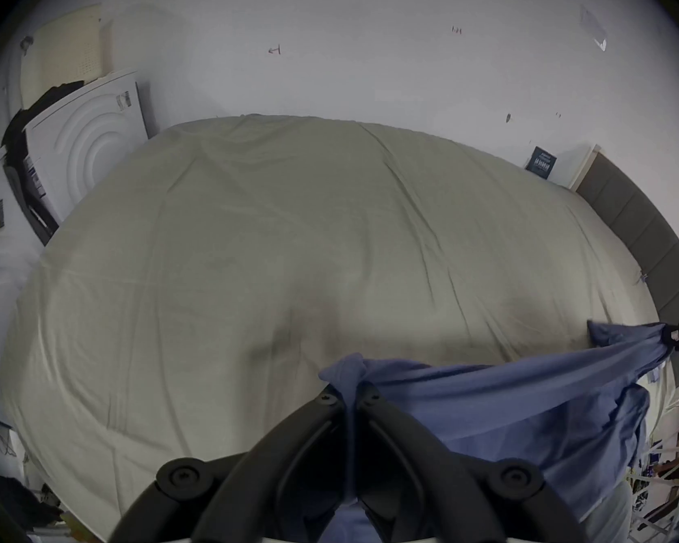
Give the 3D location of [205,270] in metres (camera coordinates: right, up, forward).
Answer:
(-0.160, 0.003, 0.247)

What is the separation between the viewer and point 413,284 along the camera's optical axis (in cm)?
26.3

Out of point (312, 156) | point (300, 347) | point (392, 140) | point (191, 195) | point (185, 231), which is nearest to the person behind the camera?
point (300, 347)

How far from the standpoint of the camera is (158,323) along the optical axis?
19.9 centimetres

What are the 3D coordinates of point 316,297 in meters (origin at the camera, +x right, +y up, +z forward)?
(-0.025, -0.027, 0.240)

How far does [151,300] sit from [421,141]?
2.553ft

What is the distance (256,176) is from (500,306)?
0.44m

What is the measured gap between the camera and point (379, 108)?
744mm

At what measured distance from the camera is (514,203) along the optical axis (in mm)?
457

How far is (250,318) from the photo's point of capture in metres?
0.22

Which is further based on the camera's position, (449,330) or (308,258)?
(308,258)

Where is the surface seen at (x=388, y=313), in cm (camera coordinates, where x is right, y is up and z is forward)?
(5.1, -4.4, 23.6)

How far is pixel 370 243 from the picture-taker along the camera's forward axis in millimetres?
297

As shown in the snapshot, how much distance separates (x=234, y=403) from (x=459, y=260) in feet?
1.05

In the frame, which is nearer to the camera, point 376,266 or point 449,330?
point 449,330

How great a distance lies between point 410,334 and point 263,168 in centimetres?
38.2

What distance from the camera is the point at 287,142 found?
49.8 cm

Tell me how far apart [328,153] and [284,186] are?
0.555ft

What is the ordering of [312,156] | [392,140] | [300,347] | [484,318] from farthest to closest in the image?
[392,140] → [312,156] → [484,318] → [300,347]

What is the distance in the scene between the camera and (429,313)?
9.47 inches

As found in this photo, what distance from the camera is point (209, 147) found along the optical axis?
0.47 m

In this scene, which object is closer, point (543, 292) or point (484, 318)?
point (484, 318)

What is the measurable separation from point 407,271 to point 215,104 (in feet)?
3.38
